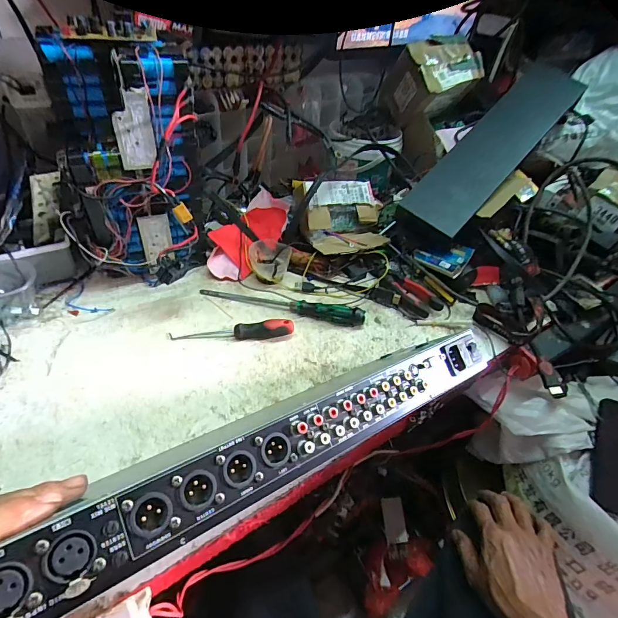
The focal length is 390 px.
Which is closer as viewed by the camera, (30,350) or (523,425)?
(30,350)

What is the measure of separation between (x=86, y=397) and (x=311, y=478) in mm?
263

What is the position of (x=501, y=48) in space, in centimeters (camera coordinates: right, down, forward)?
(37.3, -50.4, 75.3)

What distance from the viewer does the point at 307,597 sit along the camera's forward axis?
0.526 m

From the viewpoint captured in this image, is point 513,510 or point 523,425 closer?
point 513,510

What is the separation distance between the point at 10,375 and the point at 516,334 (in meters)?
0.628

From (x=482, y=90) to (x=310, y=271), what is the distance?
55.8 centimetres

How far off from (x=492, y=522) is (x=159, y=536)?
17.56 inches

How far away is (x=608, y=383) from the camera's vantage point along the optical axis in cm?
67.9

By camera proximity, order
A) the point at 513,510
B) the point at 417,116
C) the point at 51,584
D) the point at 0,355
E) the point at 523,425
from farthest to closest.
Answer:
the point at 417,116 → the point at 523,425 → the point at 513,510 → the point at 0,355 → the point at 51,584

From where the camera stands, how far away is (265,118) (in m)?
0.652

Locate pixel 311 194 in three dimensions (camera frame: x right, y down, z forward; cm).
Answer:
(0.4, -17.3, 59.1)

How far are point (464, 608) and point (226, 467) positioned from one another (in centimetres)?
45.8

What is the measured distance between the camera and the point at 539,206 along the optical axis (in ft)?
2.198

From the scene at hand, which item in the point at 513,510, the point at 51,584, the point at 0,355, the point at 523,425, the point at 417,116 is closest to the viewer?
the point at 51,584

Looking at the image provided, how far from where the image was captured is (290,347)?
0.515 metres

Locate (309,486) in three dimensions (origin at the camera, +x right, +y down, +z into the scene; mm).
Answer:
(1, 185, 405)

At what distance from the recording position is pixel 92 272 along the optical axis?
58.0cm

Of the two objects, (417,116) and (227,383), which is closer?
(227,383)

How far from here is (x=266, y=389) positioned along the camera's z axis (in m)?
0.463

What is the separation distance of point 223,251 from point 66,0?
38.3 centimetres

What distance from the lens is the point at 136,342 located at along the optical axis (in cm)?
49.6

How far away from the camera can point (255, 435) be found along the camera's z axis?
0.253 meters
